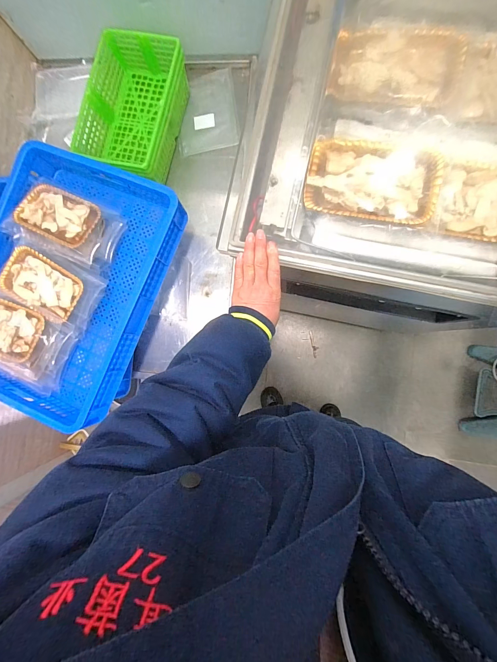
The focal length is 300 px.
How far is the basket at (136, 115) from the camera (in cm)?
81.7
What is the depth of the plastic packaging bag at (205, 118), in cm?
87.2
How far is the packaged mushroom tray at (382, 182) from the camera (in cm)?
46.6
